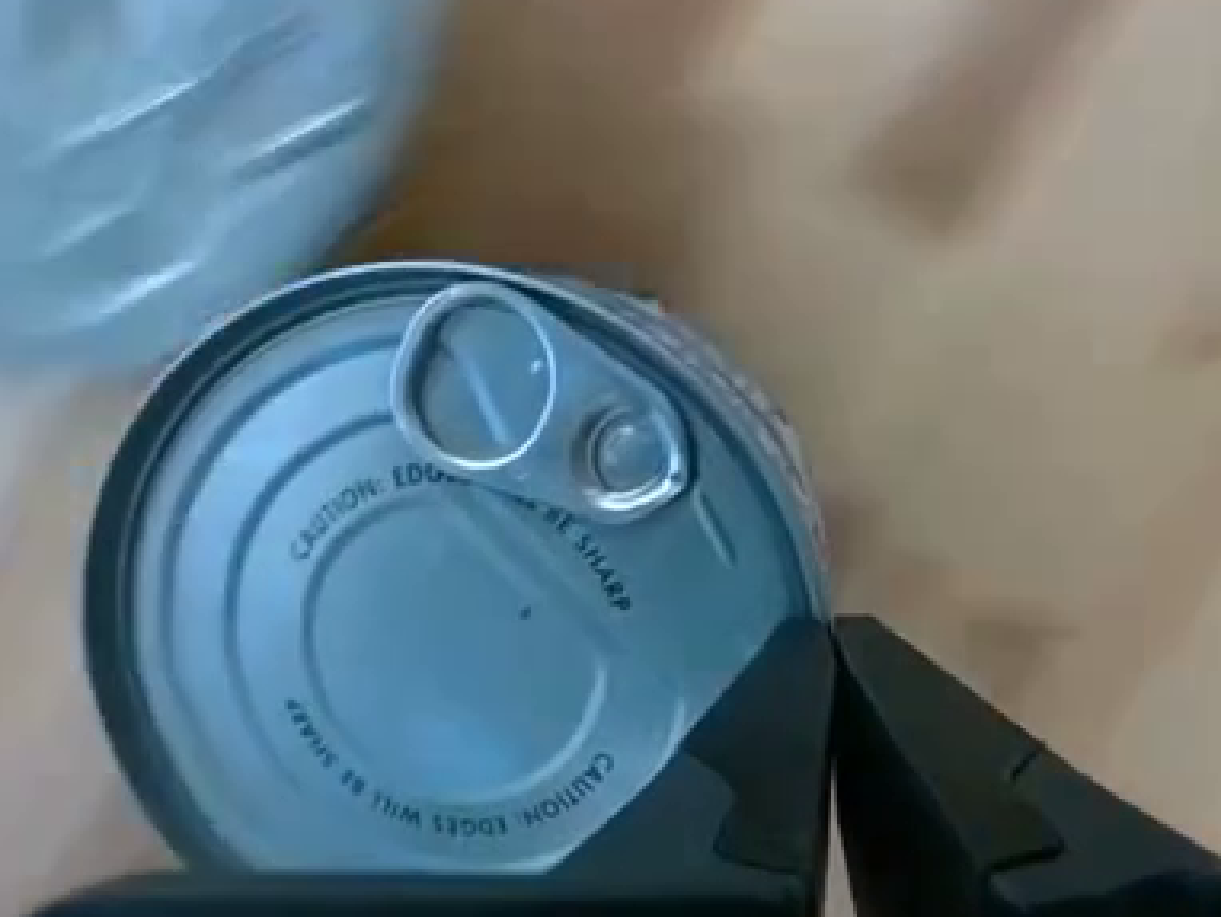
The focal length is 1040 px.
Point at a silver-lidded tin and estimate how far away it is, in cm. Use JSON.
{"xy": [455, 541], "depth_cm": 10.9}
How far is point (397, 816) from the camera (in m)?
0.114
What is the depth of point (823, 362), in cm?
14.7
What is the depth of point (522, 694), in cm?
11.1
